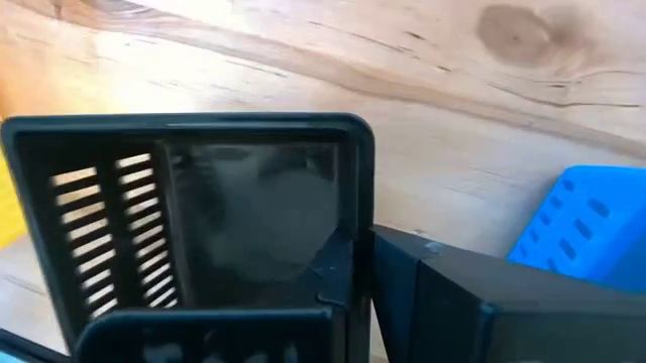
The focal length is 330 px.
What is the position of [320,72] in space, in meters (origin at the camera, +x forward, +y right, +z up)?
(0.130, -0.004, 0.044)

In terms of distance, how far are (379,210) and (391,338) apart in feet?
0.24

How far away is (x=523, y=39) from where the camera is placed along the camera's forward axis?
0.369 ft

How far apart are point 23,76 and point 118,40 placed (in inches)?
2.37

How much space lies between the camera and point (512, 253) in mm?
127

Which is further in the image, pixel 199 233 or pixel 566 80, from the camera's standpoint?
pixel 199 233

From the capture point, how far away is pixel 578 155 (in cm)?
12.0

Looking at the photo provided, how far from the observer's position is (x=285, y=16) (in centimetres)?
12.7

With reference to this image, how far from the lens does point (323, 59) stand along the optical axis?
12.9 cm

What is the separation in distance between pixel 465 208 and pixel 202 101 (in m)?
0.12

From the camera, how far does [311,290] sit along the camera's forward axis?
0.06m

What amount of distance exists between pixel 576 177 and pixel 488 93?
41 millimetres

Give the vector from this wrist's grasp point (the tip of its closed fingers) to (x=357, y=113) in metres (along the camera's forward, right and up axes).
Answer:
(0.023, 0.001, 0.047)

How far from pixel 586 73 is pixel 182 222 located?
177 mm

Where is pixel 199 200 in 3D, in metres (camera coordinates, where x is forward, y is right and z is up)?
(0.155, -0.062, -0.008)

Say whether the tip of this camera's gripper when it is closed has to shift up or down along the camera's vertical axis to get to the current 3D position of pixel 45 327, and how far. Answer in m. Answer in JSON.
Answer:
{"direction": "down", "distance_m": 0.077}

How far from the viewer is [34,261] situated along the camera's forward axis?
0.20 m

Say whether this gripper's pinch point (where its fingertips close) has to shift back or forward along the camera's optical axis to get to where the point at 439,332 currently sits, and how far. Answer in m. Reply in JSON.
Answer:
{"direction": "back", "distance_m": 0.061}

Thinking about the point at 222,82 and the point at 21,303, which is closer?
the point at 222,82

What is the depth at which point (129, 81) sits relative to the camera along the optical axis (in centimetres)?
14.9

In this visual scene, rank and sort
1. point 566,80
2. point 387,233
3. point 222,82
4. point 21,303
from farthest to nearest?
1. point 21,303
2. point 222,82
3. point 566,80
4. point 387,233

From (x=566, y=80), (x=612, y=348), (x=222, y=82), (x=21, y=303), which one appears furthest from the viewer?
(x=21, y=303)

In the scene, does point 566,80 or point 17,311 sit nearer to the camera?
point 566,80

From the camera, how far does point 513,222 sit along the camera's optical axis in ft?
0.43

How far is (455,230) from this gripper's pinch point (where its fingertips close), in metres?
0.05

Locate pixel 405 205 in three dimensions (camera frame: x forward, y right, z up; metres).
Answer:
(0.139, 0.032, -0.009)
